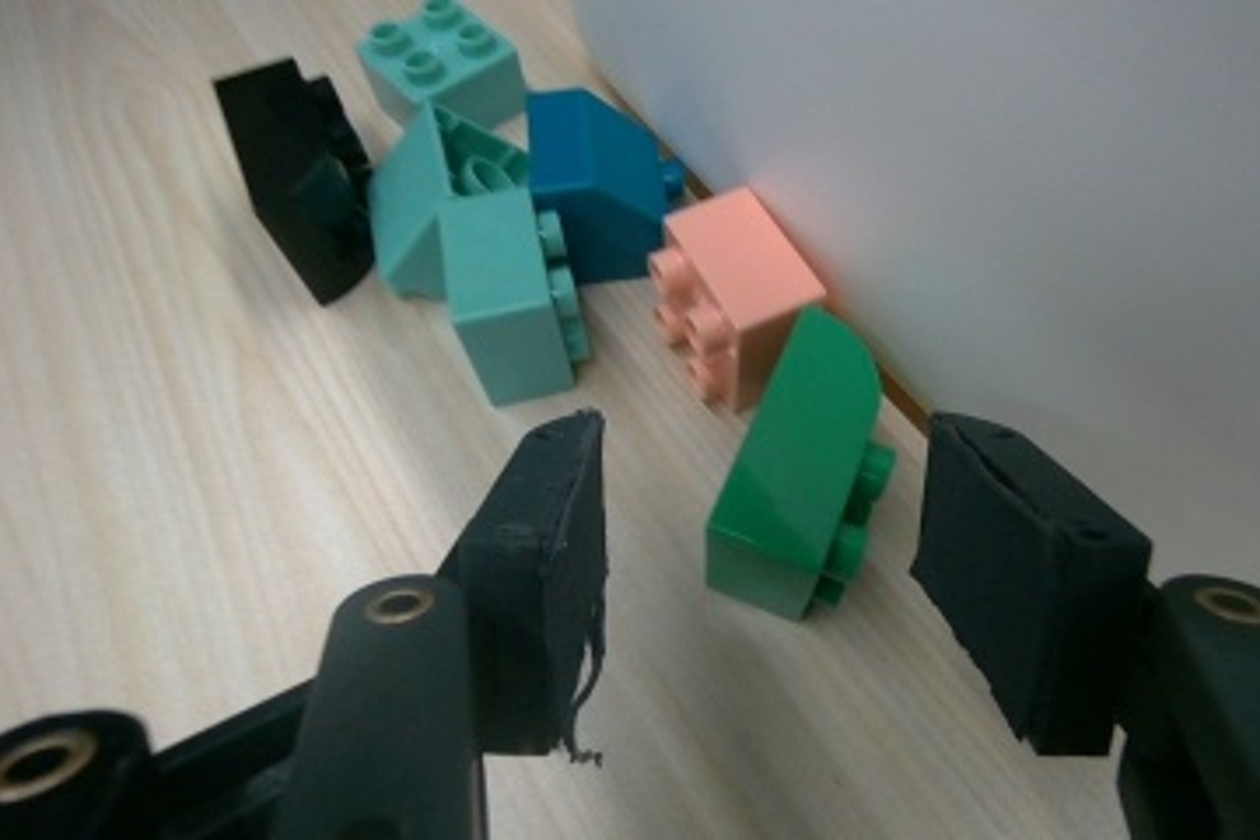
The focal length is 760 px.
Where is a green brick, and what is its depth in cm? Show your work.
Position in the image: (810, 470)
Edges: (759, 603), (866, 352)
Span in the image = sqrt((866 - 759)^2 + (603 - 352)^2) = 273 px
True span: about 4.9 cm
Depth = focal length * true span / span in the image = 760 * 4.9 / 273 = 13.6 cm
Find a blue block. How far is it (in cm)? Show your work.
Position in the image: (603, 183)
Edges: (603, 101), (611, 276)
Span in the image = sqrt((611 - 603)^2 + (276 - 101)^2) = 175 px
True span: about 3.9 cm
Depth = focal length * true span / span in the image = 760 * 3.9 / 175 = 16.9 cm
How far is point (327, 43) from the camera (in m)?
0.230
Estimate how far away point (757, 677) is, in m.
0.140
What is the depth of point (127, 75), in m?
0.223
